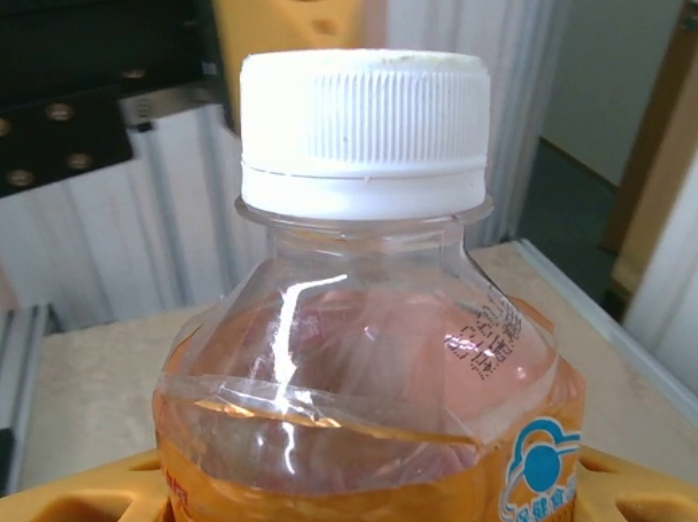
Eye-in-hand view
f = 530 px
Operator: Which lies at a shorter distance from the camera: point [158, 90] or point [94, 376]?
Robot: The nearer one is point [158, 90].
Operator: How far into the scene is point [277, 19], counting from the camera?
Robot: That's 4.7 inches.
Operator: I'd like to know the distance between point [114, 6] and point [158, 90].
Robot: Around 1.0 inches, point to point.
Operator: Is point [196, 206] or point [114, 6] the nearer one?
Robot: Closer: point [114, 6]
